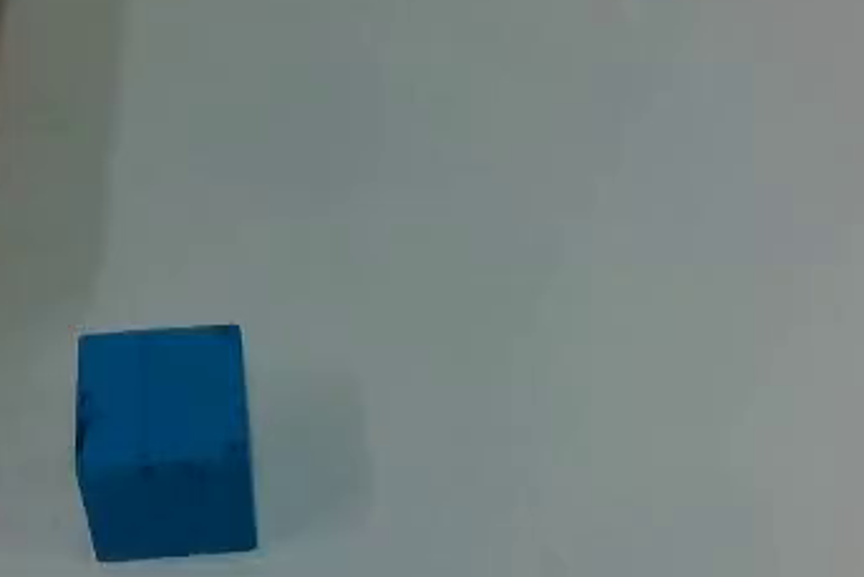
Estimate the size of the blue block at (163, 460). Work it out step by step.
True size ~ 6.7 cm
Edges: (154, 332), (170, 555)
Apparent size = sqrt((170 - 154)**2 + (555 - 332)**2) = 224 px
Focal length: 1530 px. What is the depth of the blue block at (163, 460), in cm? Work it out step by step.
Depth = focal length * true size / apparent size = 1530 * 6.7 / 224 = 45.8 cm
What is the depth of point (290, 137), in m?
0.583
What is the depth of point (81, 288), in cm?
53.8
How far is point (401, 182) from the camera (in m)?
0.563
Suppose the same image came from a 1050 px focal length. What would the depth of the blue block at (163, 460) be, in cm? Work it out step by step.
Depth = focal length * true size / apparent size = 1050 * 6.7 / 224 = 31.4 cm
